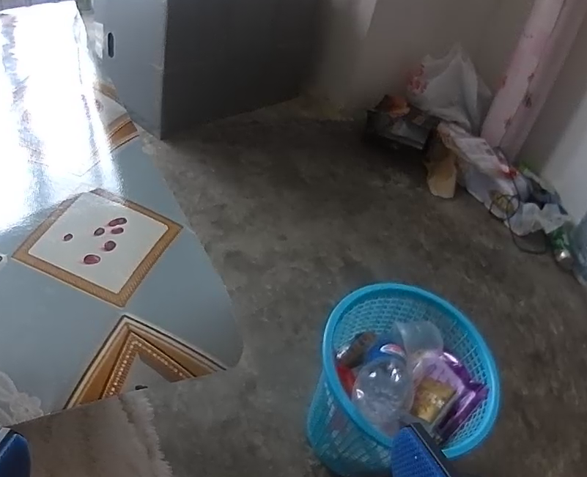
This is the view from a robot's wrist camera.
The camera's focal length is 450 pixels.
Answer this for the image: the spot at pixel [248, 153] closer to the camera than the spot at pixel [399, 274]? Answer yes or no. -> no
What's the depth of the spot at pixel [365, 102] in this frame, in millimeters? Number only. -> 1398
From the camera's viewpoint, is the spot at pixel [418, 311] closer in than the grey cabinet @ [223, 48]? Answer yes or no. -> yes
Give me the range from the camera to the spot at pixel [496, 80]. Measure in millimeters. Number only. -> 1437
